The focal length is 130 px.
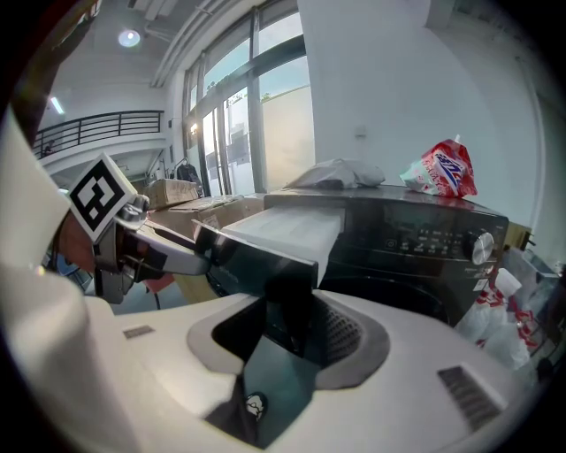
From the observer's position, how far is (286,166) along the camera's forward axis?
1609 mm

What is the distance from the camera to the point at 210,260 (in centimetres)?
15.3

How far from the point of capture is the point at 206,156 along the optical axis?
7.569 feet

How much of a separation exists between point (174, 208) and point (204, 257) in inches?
23.47

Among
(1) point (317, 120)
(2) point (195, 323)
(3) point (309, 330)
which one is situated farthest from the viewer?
(1) point (317, 120)

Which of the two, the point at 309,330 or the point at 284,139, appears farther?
the point at 284,139

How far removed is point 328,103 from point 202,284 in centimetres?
152.6

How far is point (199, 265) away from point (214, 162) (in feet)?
9.063

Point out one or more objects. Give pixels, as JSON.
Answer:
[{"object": "red-and-white bag", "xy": [440, 171]}]

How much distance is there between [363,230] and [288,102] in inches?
72.08

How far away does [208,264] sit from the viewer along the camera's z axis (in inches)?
5.88

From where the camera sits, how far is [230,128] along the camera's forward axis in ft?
5.906

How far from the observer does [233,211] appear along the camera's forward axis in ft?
2.192

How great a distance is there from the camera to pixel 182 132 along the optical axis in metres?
2.448

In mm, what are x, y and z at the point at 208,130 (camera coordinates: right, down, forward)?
(-1605, -1852, 2054)

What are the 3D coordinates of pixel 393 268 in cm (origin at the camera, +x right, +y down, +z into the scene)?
(19.2, 8.2, 20.6)

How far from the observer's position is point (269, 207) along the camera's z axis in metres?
0.335

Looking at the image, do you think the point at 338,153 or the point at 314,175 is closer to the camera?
the point at 314,175
